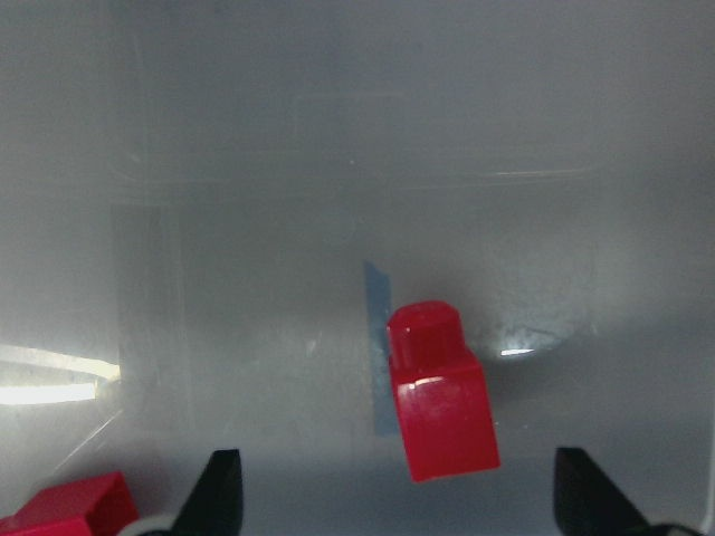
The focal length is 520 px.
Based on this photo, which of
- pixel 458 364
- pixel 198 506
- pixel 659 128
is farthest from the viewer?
pixel 659 128

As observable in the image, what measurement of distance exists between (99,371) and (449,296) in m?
0.14

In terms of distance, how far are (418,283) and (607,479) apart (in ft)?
0.32

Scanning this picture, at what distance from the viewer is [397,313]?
0.621ft

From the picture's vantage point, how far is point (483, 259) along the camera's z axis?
201 millimetres

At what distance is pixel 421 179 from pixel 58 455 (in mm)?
187

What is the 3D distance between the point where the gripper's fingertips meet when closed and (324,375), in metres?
0.06

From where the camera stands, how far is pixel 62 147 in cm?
19.7

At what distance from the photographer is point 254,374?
8.21 inches

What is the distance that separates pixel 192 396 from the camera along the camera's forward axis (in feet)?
0.69

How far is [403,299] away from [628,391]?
9.8 centimetres

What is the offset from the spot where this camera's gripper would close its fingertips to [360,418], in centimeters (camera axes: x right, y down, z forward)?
(-1.3, 0.3, 5.0)

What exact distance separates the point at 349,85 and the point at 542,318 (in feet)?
0.38

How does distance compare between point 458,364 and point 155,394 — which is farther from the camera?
point 155,394

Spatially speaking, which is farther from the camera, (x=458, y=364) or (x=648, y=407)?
(x=648, y=407)

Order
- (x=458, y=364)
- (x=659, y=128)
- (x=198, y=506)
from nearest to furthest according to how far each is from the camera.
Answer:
(x=198, y=506) < (x=458, y=364) < (x=659, y=128)

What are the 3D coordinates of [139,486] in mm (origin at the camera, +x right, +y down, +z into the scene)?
(-93, 91, 215)

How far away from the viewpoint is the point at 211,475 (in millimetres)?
129

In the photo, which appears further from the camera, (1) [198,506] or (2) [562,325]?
(2) [562,325]

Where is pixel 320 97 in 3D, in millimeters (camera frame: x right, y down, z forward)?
(-16, -63, 193)

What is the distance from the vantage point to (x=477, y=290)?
203 mm

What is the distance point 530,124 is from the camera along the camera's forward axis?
193mm

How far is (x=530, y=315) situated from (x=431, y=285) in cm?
4.1

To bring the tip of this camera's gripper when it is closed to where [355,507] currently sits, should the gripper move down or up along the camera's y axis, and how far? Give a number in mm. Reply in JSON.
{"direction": "down", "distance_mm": 42}

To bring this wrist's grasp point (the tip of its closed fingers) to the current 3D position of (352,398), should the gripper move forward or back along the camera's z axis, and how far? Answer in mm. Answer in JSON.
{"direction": "forward", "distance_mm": 49}

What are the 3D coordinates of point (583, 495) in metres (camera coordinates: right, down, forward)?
(0.054, 0.056, 0.126)

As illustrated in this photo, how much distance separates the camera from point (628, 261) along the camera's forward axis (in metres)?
0.20
